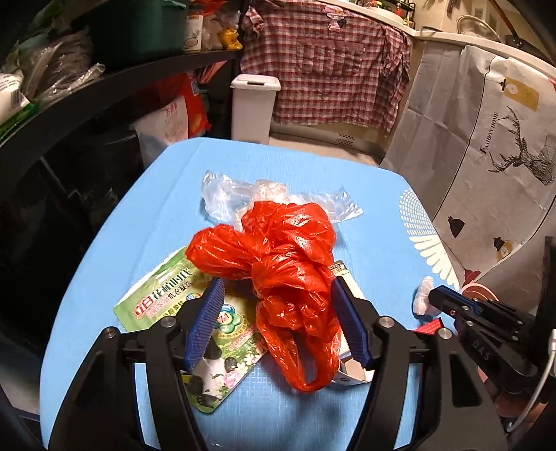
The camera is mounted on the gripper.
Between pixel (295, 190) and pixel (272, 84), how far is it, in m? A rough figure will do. 0.64
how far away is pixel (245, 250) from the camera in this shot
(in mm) 128
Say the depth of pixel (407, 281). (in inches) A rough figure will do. 8
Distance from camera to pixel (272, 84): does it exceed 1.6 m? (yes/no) no
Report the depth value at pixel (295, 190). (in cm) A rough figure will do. 29
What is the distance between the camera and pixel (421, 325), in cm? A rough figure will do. 17
